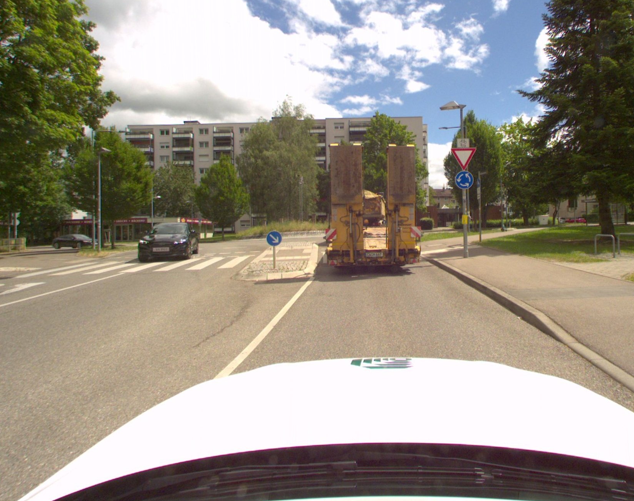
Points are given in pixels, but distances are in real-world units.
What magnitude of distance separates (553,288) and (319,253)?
1056 centimetres

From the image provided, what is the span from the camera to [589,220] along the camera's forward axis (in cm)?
3178

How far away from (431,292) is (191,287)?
567cm

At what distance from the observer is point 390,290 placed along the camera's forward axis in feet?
25.9

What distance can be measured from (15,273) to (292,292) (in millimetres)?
10878

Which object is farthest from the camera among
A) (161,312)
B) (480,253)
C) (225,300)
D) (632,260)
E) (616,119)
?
(616,119)

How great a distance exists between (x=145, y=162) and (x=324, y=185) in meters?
30.8

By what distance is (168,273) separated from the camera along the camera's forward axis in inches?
487

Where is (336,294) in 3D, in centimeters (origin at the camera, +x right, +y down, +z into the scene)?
(46, 88, 776)

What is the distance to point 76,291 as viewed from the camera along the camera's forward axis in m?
9.80

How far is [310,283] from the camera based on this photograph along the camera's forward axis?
357 inches

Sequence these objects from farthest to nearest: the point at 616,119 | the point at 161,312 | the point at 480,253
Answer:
the point at 616,119 > the point at 480,253 > the point at 161,312

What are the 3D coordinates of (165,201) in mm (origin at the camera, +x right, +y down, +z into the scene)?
(-26939, -9157, 72968)

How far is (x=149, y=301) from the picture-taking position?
8.07 meters

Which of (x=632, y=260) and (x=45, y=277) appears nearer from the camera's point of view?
(x=632, y=260)

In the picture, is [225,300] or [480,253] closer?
[225,300]

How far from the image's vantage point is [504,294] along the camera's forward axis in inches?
242

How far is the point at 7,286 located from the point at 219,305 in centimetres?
713

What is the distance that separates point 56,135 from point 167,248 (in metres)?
5.93

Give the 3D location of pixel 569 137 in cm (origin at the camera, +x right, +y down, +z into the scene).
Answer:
(1213, -530, 1585)

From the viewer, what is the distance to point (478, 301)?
6485 millimetres

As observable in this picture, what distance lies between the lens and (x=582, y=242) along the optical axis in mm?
15020

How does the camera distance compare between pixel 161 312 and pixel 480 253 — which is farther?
pixel 480 253
